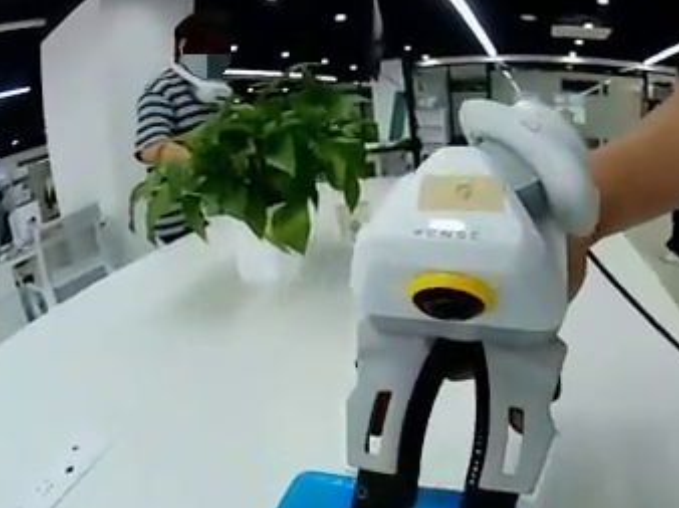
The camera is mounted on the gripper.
| distance camera to the surface at (398, 290) | 13.4 centimeters |
| d_depth(the surface at (507, 79), the surface at (631, 494)) | 510.2 centimeters |
| more distant of the surface at (378, 476) / the surface at (368, 254) | The surface at (378, 476) |
| the surface at (378, 476) / the surface at (89, 404) distance | 42.1 centimeters |
| the surface at (398, 290)–the surface at (368, 254) distance | 1.6 centimeters |
